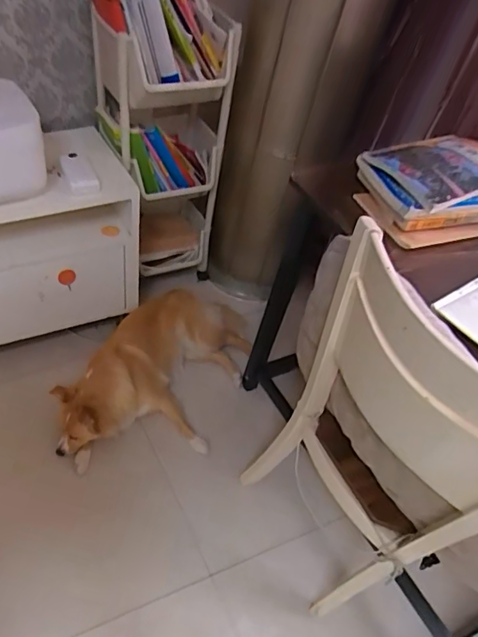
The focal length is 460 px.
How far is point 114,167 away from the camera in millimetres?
1397

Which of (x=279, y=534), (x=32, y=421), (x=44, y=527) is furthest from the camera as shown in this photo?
(x=32, y=421)

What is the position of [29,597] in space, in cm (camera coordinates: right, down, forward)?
(-47.8, 64.4, 91.0)

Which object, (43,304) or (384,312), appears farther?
(43,304)

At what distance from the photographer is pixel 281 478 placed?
126.7 centimetres

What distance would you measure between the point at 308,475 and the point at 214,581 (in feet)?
1.249

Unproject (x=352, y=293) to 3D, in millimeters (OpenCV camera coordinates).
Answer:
(159, -25, 751)

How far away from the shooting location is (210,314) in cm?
158.8

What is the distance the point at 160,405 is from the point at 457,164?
908mm

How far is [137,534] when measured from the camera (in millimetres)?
1105

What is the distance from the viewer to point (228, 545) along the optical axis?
3.728 ft

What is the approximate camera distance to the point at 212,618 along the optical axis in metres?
0.994

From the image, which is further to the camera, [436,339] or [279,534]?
[279,534]

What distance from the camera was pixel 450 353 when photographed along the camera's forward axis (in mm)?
570

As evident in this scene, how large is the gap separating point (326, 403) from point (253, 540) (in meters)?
0.460

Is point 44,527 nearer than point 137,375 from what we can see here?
Yes

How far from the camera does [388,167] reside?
910 mm

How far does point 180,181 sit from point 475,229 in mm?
896

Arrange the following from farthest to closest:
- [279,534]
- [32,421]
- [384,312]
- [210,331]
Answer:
[210,331] > [32,421] > [279,534] > [384,312]

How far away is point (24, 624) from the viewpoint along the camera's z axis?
0.861 meters

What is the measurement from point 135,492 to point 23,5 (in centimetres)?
138.0

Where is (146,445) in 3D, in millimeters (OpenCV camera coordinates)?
(-275, 380, 1274)

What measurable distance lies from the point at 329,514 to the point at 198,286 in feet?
3.212
